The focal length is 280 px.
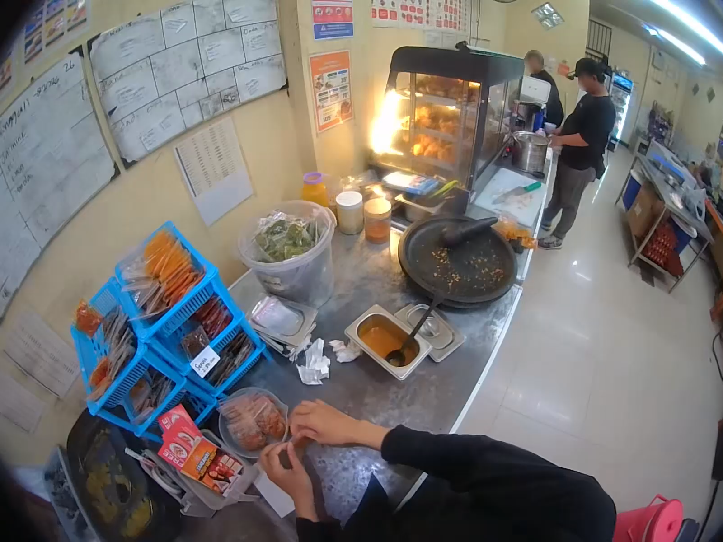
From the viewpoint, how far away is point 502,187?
3.732 feet

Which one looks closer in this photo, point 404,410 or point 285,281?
point 404,410

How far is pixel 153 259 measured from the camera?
18.09 inches

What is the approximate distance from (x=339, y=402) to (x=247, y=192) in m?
0.710

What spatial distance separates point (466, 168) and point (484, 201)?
0.228 meters

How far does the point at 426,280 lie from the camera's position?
2.554ft

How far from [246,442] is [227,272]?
596mm

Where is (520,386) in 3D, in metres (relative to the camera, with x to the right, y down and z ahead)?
(0.895, 0.665, 1.307)

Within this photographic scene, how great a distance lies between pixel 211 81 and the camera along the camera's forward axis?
0.551 meters

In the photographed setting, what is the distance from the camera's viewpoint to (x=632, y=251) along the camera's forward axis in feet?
5.639

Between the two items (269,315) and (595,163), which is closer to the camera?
(269,315)

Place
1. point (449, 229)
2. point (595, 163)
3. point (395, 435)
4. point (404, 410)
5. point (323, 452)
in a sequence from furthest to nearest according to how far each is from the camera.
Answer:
point (595, 163), point (449, 229), point (404, 410), point (323, 452), point (395, 435)

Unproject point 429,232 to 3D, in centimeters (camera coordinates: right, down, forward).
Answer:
(22.0, -12.6, 88.8)

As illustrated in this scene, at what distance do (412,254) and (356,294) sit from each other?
0.207 metres

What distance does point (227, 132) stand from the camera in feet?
2.284

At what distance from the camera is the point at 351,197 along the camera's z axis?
93.2 cm

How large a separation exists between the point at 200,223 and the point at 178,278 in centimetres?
36.9

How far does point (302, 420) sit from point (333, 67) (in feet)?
3.433

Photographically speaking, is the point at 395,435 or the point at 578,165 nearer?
the point at 395,435

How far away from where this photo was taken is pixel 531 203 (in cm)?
106.2

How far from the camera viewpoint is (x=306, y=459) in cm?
51.4

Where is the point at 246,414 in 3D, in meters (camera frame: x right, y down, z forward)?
(-0.262, 0.319, 0.527)

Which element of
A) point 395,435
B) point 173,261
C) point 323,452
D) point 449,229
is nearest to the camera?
point 395,435
